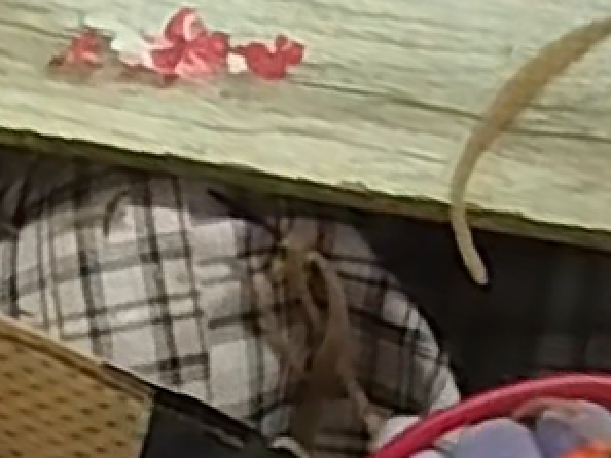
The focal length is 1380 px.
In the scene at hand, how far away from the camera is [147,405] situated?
0.347 meters

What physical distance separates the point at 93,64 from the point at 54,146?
0.082ft

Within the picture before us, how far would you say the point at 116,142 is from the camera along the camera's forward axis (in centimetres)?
37.2

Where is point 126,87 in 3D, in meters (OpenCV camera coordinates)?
(-0.049, -0.039, 0.376)

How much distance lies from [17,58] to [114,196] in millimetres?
46

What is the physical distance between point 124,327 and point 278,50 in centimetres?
8.7

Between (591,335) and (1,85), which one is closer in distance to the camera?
(1,85)

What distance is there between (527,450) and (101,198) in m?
0.136

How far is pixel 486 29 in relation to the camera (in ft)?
1.269

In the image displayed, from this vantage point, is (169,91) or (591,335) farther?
(591,335)

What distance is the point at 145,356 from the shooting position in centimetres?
36.9

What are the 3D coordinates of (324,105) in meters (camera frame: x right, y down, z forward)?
(0.005, -0.034, 0.377)

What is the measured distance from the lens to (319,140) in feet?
1.223

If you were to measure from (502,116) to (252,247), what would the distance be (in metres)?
0.077

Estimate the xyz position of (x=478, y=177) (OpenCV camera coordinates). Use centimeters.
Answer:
(4.6, -1.4, 37.2)

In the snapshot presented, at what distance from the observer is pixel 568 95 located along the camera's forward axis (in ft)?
1.251

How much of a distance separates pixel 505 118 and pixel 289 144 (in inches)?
2.35

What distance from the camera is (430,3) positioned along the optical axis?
389mm

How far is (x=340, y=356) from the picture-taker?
0.395 meters

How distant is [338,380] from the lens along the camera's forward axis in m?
0.401
